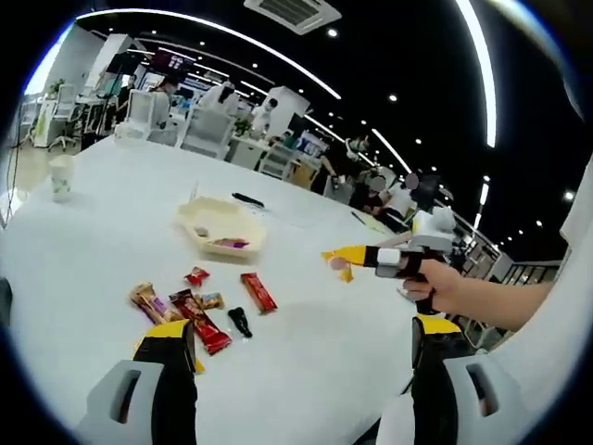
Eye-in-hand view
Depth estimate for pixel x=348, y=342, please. 31.2 cm
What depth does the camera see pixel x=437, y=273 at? 22.1 cm
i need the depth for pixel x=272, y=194 87.3 cm
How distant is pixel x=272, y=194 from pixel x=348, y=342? 70.3 cm
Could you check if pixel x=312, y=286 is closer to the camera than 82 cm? Yep
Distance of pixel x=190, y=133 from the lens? 144.1 cm
